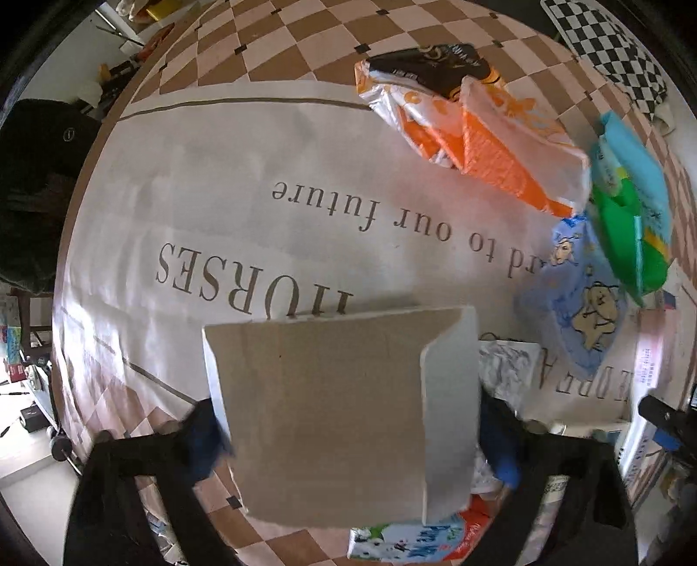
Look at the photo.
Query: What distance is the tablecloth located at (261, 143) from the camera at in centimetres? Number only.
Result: 13.0
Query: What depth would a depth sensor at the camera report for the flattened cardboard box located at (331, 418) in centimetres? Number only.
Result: 7.3
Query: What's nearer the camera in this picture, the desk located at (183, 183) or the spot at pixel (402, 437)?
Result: spot at pixel (402, 437)
